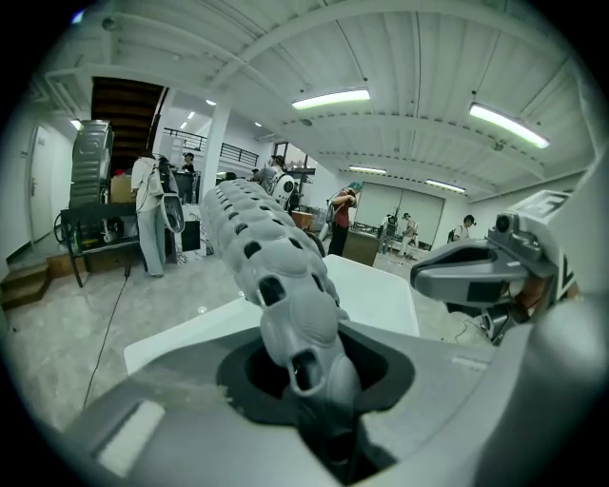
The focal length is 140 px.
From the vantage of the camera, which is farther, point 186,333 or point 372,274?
point 372,274

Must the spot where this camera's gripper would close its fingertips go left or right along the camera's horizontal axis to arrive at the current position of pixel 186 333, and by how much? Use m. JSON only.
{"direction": "left", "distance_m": 0.377}

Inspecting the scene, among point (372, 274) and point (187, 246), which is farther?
point (187, 246)

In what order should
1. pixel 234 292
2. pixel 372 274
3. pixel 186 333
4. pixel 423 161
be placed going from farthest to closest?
1. pixel 423 161
2. pixel 234 292
3. pixel 372 274
4. pixel 186 333

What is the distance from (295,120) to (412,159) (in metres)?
2.982

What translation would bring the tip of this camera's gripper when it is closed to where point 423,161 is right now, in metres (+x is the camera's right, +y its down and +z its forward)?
(2.880, -2.168, 2.581)

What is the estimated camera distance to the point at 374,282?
3.635 feet

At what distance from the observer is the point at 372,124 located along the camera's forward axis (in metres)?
1.892

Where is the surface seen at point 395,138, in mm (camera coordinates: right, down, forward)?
(1817, -2239, 2299)

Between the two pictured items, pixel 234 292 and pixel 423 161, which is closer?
pixel 234 292

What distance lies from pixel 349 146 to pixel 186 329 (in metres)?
4.306

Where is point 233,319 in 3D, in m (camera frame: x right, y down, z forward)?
(-0.261, 0.259, 0.445)

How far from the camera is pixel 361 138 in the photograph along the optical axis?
2703 mm

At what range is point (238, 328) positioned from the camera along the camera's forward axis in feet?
1.453

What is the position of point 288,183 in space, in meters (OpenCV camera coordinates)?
(-0.279, -0.934, 2.020)

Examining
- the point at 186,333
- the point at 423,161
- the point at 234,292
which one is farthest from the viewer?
the point at 423,161

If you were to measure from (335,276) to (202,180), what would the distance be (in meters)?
2.496

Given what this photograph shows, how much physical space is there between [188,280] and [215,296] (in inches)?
17.85

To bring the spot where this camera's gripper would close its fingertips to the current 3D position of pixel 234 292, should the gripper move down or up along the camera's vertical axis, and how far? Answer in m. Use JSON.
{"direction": "down", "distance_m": 0.448}

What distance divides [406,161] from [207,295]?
4.882 meters

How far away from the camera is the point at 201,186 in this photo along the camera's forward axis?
77.46 inches

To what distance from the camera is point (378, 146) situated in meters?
2.827

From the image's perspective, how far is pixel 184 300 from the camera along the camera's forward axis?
1.077 metres

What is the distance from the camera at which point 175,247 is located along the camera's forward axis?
1488mm

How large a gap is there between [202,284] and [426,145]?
4427mm

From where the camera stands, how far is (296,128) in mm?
2806

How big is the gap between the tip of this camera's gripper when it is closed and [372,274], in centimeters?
116.1
